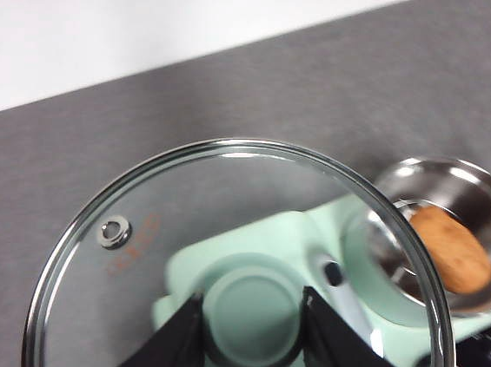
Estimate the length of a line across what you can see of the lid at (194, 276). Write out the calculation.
Actual span ≈ 15.4 cm
Edge pixels: (41, 276), (437, 276)
Apparent span = 437 − 41 = 396 px
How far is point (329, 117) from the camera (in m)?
0.58
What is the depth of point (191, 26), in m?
0.56
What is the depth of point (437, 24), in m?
0.67
